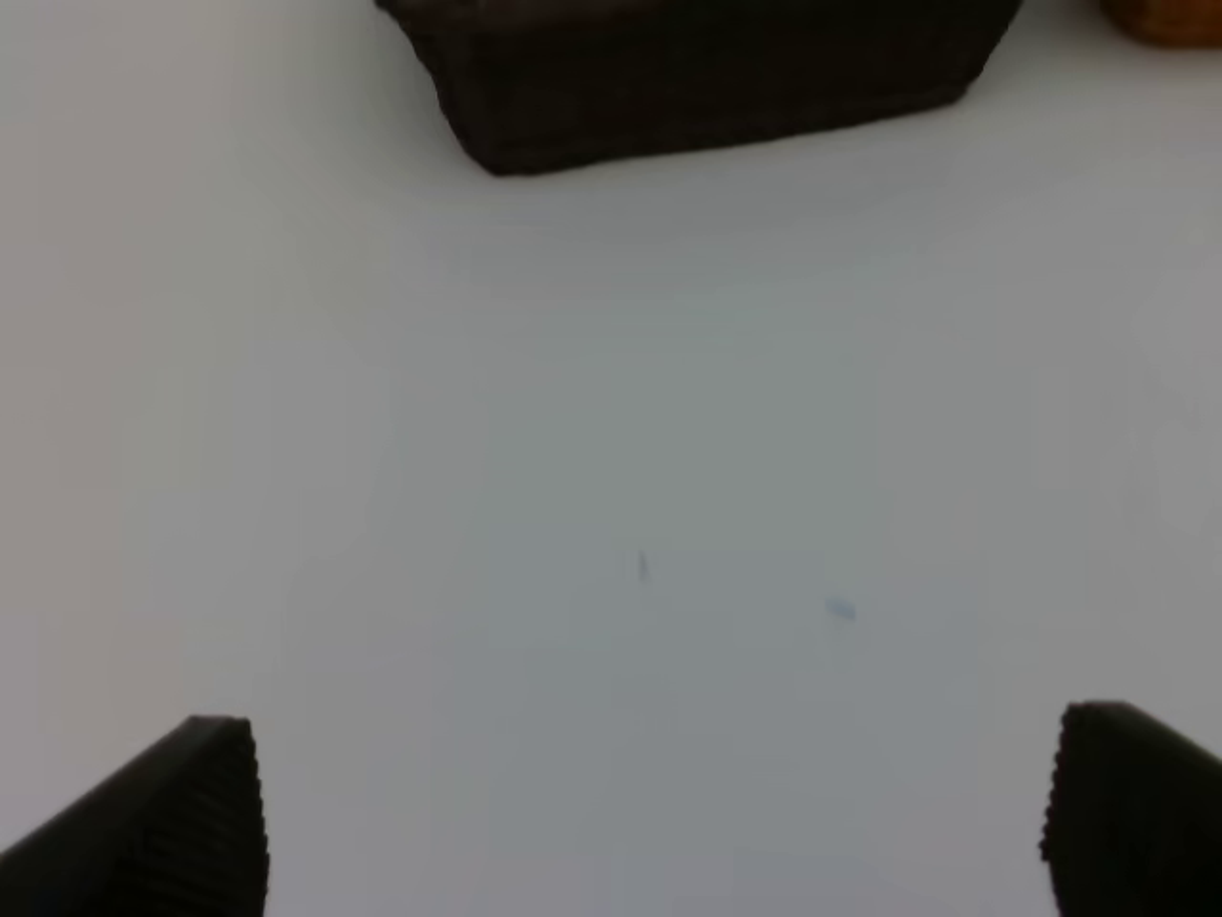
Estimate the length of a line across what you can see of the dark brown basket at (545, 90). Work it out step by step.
Real size ≈ 21.8 cm
Edge pixels: (438, 86), (967, 86)
Size in pixels = 967 - 438 = 529 px
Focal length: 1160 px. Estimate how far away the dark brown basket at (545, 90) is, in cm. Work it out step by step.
Depth = focal length × real size / size in pixels = 1160 × 21.8 / 529 = 47.8 cm
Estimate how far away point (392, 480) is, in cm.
40.5
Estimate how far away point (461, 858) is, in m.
0.338
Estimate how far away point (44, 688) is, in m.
0.365
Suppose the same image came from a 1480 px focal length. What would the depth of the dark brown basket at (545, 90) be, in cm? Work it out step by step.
Depth = focal length × real size / size in pixels = 1480 × 21.8 / 529 = 61.0 cm
